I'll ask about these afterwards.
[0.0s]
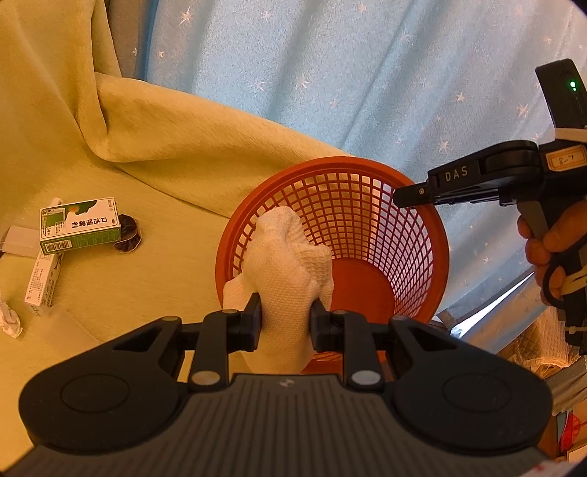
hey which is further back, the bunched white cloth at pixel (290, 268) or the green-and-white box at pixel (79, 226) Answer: The green-and-white box.
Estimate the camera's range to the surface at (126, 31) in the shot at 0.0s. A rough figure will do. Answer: 0.36 meters.
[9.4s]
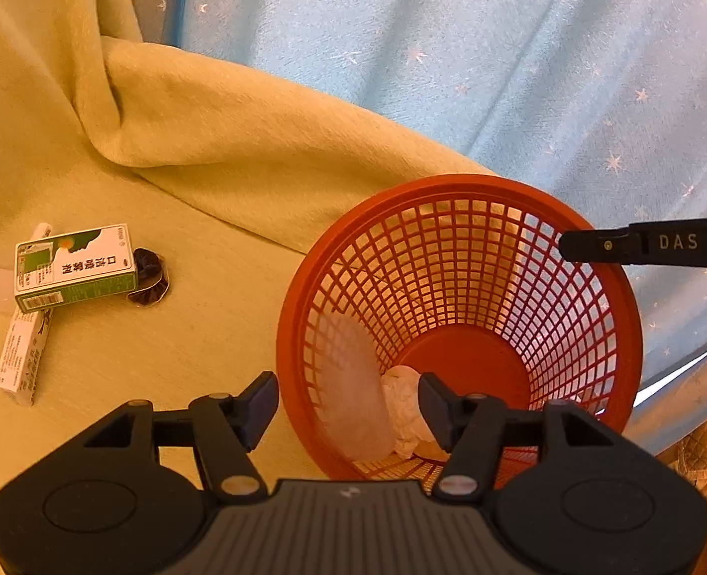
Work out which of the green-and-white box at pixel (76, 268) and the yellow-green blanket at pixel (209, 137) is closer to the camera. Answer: The green-and-white box.
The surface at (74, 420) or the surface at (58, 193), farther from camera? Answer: The surface at (58, 193).
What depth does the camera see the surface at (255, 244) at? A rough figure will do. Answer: 0.41 meters.
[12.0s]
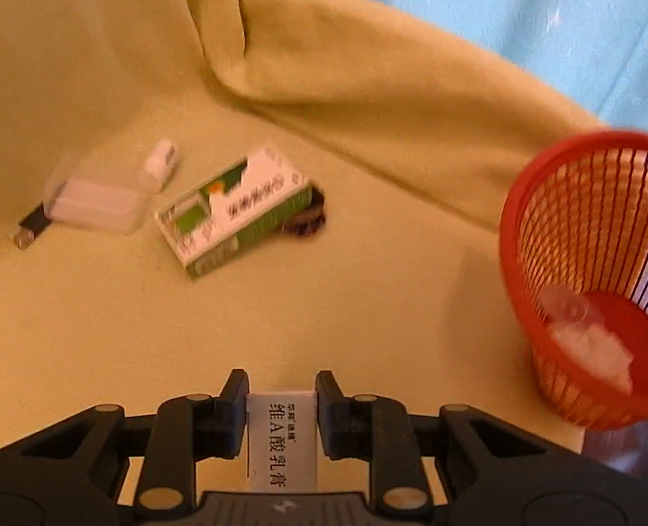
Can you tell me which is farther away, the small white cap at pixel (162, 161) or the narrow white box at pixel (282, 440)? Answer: The small white cap.
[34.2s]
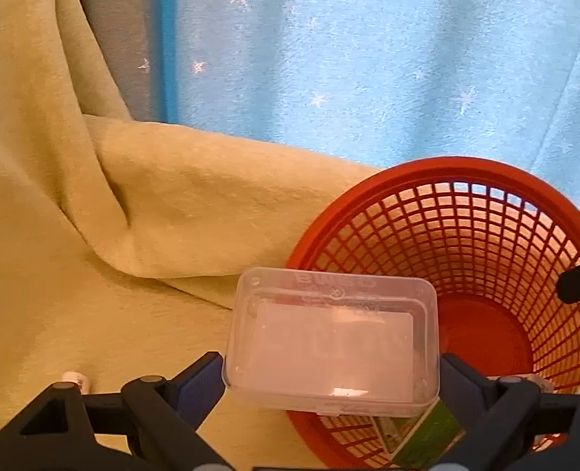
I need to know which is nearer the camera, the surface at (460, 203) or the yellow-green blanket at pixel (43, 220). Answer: The surface at (460, 203).
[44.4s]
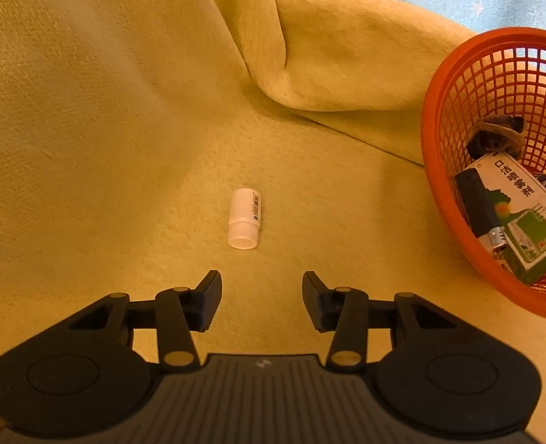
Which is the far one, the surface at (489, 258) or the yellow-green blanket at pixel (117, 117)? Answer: The yellow-green blanket at pixel (117, 117).
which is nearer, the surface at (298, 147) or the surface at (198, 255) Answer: The surface at (198, 255).
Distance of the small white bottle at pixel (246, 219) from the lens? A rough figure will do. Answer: 0.23 meters.
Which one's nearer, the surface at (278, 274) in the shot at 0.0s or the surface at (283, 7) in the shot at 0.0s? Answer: The surface at (278, 274) in the shot at 0.0s.
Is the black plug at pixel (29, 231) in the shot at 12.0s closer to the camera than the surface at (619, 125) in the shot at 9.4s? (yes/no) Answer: Yes.
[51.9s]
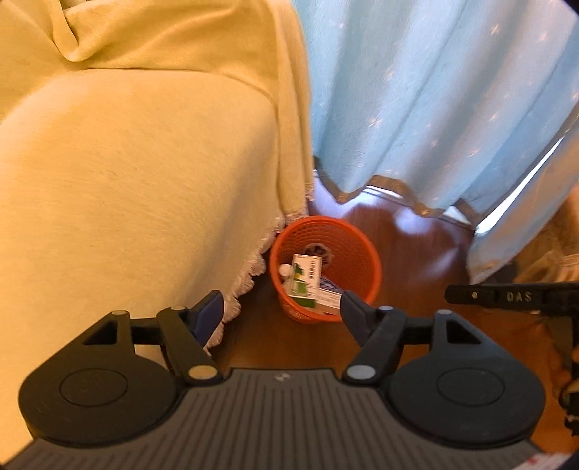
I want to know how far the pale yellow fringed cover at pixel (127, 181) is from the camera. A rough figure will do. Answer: 0.26 meters.
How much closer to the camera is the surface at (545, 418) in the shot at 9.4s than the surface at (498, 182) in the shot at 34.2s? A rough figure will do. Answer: 0.15 meters.
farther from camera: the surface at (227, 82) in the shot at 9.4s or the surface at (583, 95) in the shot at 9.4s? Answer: The surface at (583, 95) in the shot at 9.4s.
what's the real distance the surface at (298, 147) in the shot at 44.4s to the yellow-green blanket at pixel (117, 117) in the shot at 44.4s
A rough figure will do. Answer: 0.20 meters.
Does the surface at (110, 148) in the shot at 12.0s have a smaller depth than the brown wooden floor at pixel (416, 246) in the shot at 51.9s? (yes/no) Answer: Yes.
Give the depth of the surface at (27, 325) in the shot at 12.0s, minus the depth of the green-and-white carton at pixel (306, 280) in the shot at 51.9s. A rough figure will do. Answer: -0.23 meters.
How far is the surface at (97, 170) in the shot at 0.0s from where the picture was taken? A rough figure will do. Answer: 0.41 meters.
